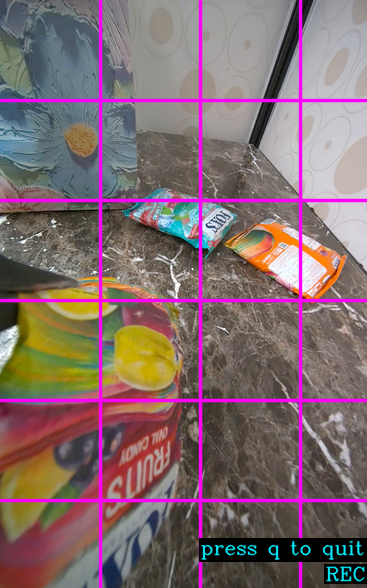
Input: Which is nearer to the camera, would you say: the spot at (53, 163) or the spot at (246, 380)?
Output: the spot at (246, 380)
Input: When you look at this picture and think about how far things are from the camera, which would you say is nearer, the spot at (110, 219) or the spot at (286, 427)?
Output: the spot at (286, 427)
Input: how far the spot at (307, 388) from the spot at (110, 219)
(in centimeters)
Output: 35.6 centimeters
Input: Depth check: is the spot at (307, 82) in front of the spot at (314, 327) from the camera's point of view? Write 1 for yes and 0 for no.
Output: 0
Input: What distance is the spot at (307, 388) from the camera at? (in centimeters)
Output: 22.0 centimeters
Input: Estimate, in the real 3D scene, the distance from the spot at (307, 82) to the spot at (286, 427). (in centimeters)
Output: 78.2 centimeters
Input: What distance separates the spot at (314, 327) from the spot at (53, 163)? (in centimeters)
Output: 38.4 centimeters
